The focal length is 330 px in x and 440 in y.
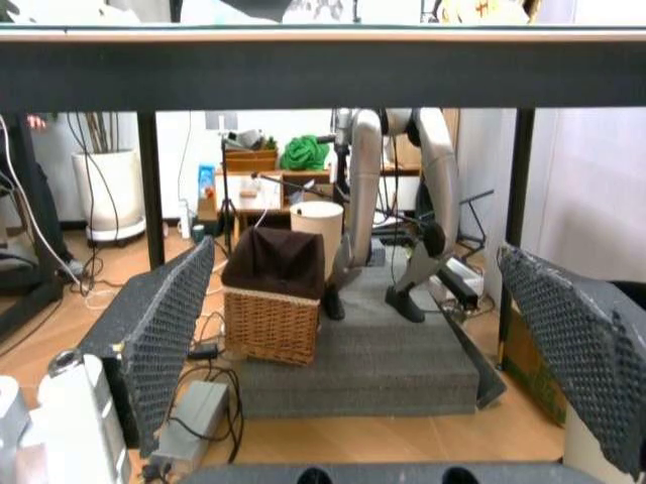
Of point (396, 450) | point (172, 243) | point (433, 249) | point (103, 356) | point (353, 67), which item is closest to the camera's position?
point (103, 356)

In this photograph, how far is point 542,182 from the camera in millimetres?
1281

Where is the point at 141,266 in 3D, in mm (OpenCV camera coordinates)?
(-1117, 113, 2036)

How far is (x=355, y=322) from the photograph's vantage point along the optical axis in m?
1.289

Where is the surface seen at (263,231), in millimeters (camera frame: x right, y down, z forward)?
(-237, -36, 1377)

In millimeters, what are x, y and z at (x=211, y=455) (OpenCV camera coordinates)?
(-315, 461, 939)

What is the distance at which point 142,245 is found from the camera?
234.9 cm

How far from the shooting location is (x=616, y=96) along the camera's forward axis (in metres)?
0.280

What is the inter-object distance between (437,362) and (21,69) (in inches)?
43.90

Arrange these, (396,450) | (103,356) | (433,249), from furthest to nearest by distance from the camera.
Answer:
(433,249) → (396,450) → (103,356)

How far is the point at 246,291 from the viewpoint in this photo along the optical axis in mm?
1009

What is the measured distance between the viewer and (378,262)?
173.7cm

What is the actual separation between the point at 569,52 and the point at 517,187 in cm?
84.5

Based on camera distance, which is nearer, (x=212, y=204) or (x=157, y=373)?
(x=157, y=373)

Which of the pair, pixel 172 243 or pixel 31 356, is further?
pixel 172 243

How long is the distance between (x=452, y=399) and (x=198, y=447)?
782 mm

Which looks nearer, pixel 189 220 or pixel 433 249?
pixel 433 249

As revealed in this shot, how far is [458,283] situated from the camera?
4.798ft

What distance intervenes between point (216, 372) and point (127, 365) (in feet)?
4.151

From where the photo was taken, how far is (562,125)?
1176 mm

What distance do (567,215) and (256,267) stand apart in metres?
1.180

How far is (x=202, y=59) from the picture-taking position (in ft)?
0.832

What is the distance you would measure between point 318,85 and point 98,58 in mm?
171
